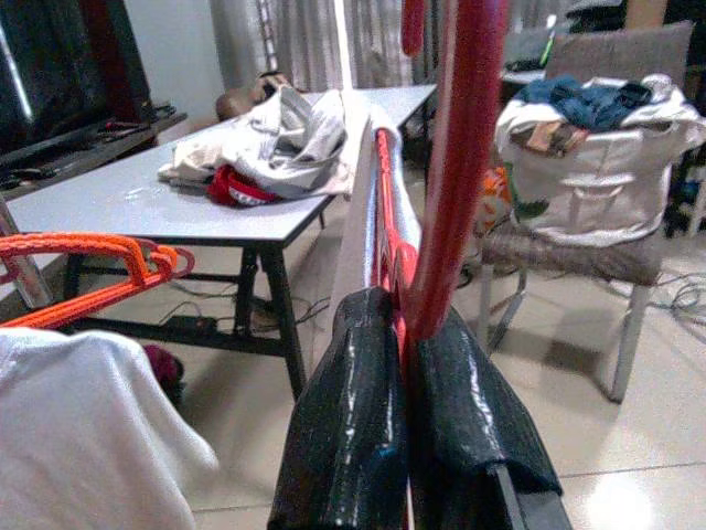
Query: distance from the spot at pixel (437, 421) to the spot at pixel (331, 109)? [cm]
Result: 73.0
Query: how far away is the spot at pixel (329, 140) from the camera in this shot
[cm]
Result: 71.9
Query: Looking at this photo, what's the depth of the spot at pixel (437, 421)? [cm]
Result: 5.9
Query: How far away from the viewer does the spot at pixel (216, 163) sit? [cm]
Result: 74.2
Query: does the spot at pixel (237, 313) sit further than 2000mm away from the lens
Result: No
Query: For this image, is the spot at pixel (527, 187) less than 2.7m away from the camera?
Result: Yes
